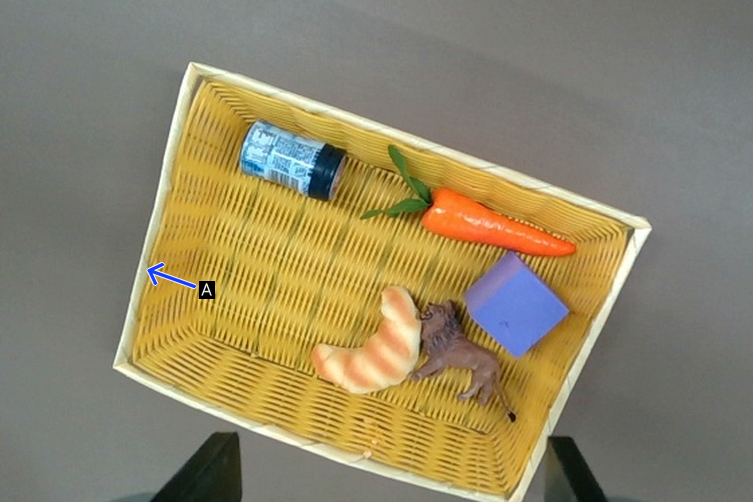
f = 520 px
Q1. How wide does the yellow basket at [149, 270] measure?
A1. ~383mm

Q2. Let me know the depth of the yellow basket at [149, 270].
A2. ~440mm

